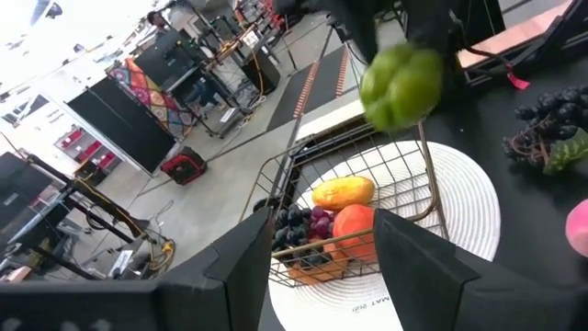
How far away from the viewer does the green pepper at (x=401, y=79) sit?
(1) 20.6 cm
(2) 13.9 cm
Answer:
(1) 20.6 cm
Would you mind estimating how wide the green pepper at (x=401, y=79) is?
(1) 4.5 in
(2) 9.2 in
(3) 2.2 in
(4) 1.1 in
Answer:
(3) 2.2 in
